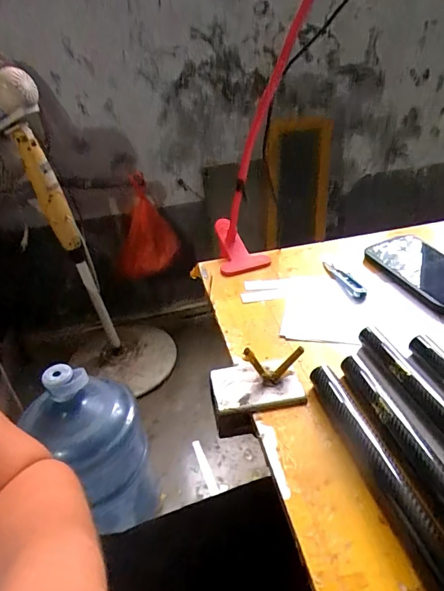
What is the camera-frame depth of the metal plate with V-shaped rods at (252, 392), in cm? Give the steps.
Edges: (210, 392), (305, 392)
Physical size parallel to the image plane ≈ 8.9 cm
Size in the image = 305 - 210 = 95 px
Focal length ≈ 410 px
Depth = focal length × physical size / size in the image = 410 × 8.9 / 95 = 38.4 cm
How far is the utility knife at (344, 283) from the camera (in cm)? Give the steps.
Edges: (323, 261), (364, 300)
Physical size parallel to the image plane ≈ 7.3 cm
Size in the image = √((364 - 323)² + (300 - 261)²) = 57 px
Depth = focal length × physical size / size in the image = 410 × 7.3 / 57 = 52.5 cm
